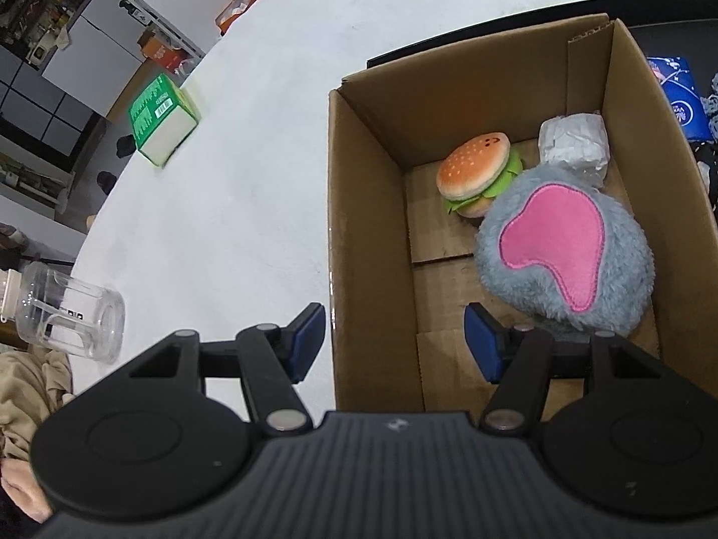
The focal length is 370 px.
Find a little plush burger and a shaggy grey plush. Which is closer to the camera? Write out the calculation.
Little plush burger: at (485, 164), depth: about 17.5 cm
Shaggy grey plush: at (625, 286), depth: about 11.3 cm
Compare the depths: 11.3 < 17.5
Closer: shaggy grey plush
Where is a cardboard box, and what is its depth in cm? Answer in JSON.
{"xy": [405, 280], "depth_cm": 20.1}
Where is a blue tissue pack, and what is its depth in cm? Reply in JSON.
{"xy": [672, 71], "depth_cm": 17.1}
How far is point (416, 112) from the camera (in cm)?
18.9
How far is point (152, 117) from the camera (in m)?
0.415
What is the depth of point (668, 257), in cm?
12.6
